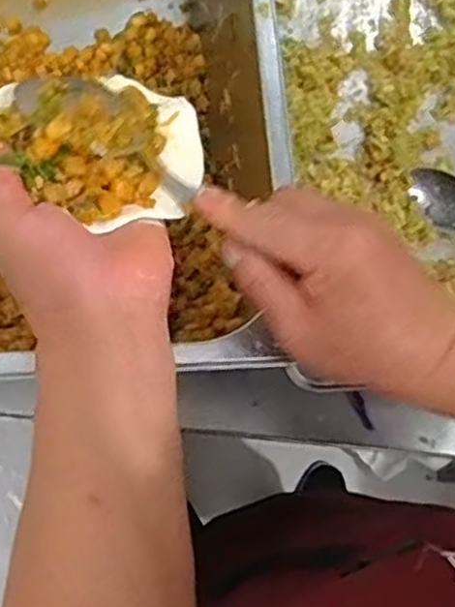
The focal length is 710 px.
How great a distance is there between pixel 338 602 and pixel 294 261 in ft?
0.559

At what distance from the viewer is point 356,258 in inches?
13.52

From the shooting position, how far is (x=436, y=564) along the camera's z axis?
14.78 inches

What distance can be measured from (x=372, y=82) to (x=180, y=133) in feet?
1.109

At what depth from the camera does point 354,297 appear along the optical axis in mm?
343

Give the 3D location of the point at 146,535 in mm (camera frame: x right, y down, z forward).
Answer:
(-38, 107, 321)

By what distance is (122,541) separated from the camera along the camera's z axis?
31.3cm

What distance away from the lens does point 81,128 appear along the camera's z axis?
0.344 meters

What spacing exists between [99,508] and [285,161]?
0.858 feet

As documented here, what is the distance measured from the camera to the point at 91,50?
601 millimetres

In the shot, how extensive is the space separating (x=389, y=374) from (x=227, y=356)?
106mm

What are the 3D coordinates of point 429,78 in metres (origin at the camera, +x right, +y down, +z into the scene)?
(0.177, -0.202, 0.679)

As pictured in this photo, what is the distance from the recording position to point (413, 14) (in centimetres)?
69.3

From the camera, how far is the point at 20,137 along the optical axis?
35.7 centimetres

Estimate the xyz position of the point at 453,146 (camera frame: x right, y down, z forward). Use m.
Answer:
(0.194, -0.137, 0.664)

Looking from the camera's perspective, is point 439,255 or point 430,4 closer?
point 439,255

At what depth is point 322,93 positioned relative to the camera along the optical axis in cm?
62.2

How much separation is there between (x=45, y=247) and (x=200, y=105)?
316 millimetres

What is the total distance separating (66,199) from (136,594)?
0.630ft
